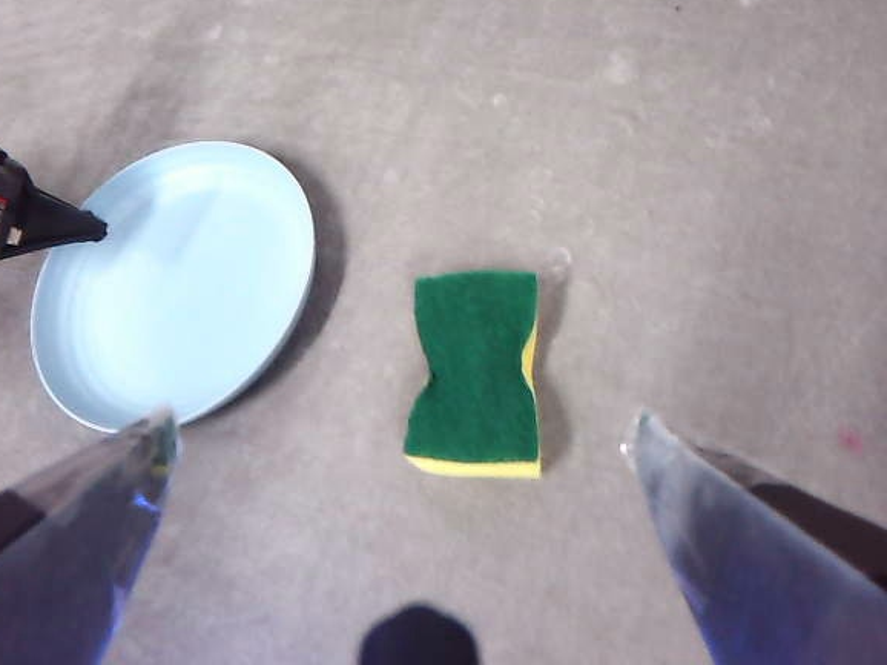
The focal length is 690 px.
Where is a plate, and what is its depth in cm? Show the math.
Location: (169, 312)
Edge pixels: (82, 421), (265, 154)
Apparent size = √((265 − 82)² + (421 − 154)²) = 324 px
Physical size ≈ 19.7 cm
Depth = focal length × physical size / apparent size = 690 × 19.7 / 324 = 42.0 cm
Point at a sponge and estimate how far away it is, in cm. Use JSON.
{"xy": [473, 420], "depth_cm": 33.6}
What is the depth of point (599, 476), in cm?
34.1
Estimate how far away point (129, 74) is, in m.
0.565
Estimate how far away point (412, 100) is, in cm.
46.9
